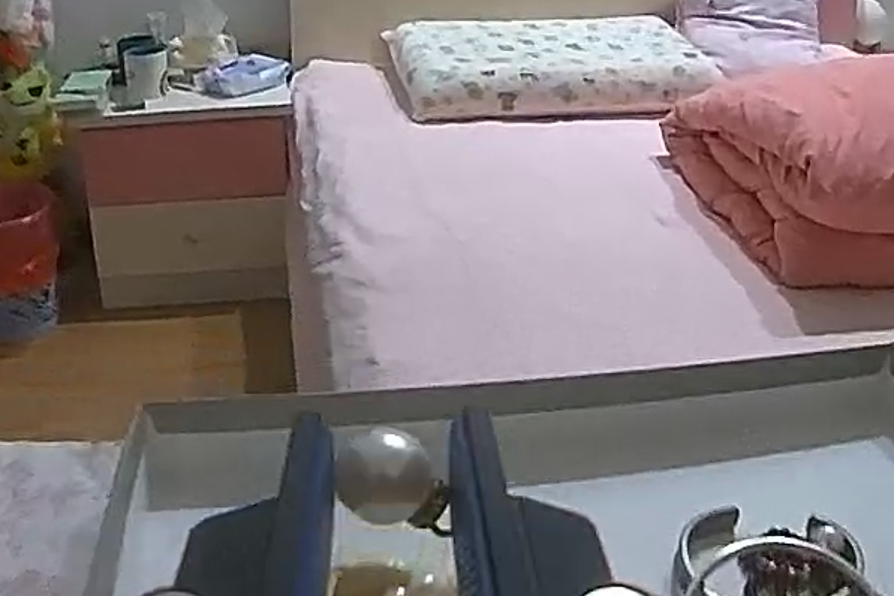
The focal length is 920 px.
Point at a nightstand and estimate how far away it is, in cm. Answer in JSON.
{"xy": [183, 180], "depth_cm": 186.8}
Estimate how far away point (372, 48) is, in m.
2.09
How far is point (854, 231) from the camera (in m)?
1.08
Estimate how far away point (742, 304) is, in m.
1.10
